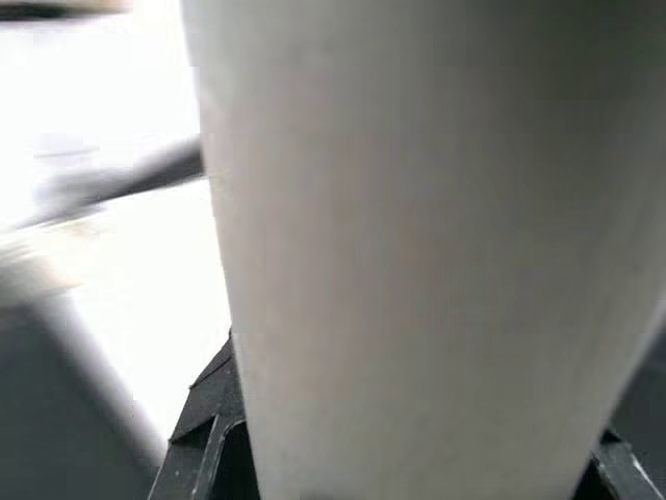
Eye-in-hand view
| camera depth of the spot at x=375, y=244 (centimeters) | 5.8 |
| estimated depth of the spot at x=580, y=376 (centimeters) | 6.1 |
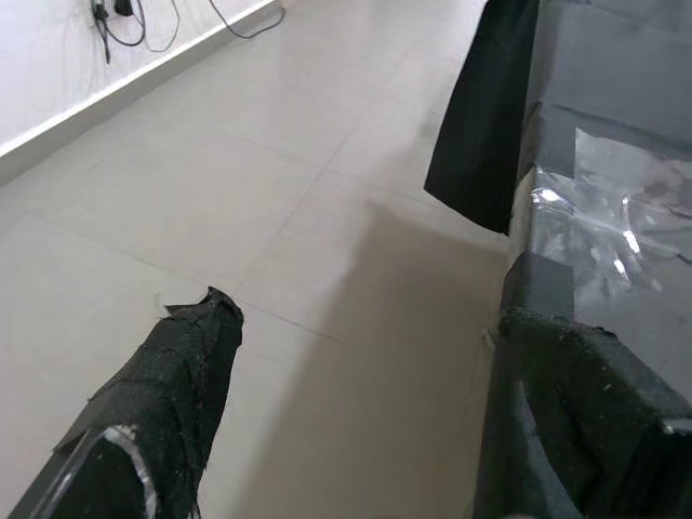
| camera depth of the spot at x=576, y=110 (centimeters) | 30.6 |
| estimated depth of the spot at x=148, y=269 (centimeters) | 100.9 |
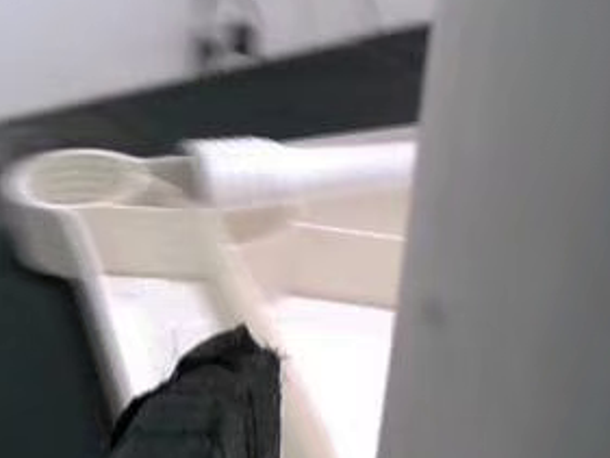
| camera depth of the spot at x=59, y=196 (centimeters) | 39.7 |
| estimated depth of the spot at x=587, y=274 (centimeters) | 5.1 |
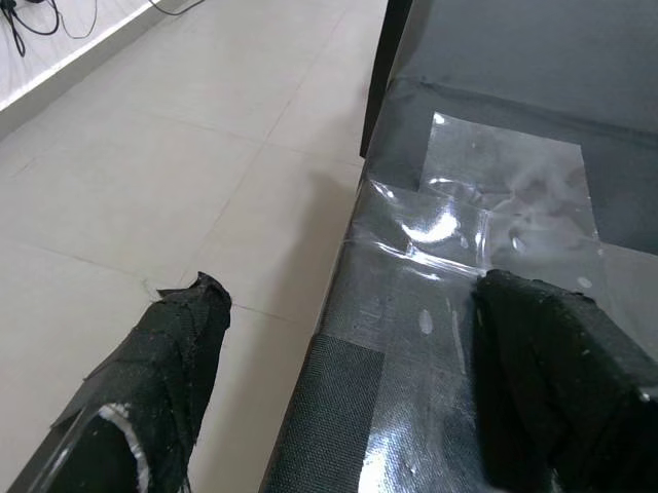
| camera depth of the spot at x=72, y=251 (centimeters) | 93.9 |
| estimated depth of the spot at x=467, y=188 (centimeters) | 14.5 |
